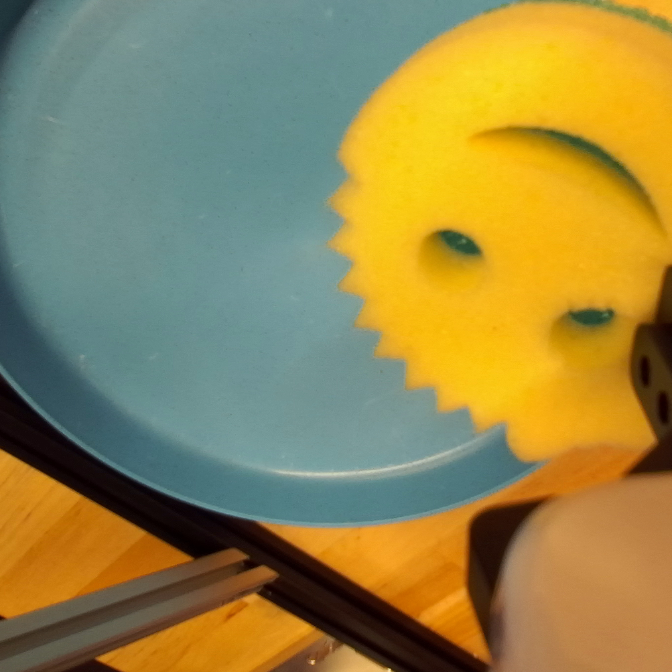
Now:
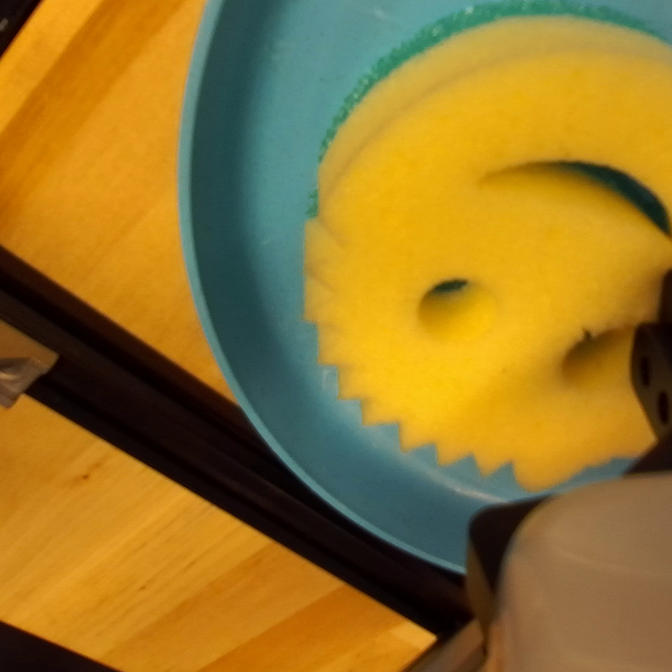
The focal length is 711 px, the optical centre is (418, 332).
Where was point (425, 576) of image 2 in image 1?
[191, 517]
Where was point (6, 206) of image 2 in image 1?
out of view
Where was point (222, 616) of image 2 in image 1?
[63, 562]
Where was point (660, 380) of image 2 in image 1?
on the gripper
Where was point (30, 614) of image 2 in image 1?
out of view
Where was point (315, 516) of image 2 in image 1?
[95, 466]
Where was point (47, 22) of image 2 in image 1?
out of view
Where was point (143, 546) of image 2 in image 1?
out of view
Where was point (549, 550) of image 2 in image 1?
on the gripper
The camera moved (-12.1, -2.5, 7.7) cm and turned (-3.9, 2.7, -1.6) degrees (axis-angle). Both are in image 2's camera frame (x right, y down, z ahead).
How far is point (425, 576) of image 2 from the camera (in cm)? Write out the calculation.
In image 1: (191, 517)
Lens distortion: small
Corrected for the turn = (191, 517) rotated by (3.9, -2.7, 1.6) degrees = (153, 462)
Disparity in x = 153 - 425 = -272 px
Pixels from centre = 153 - 418 = -265 px
Depth = (focal length * move right - pixels from centre * move ahead) / disparity = (711 * (-12.1) - (-265) * 7.7) / (-272) = (-8603.1 - (-2040.5)) / (-272) = -6562.6 / (-272) = 24.1 cm
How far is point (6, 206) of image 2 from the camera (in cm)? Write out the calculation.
In image 1: out of view, so can't triangulate
Estimated depth ~ 16.9 cm
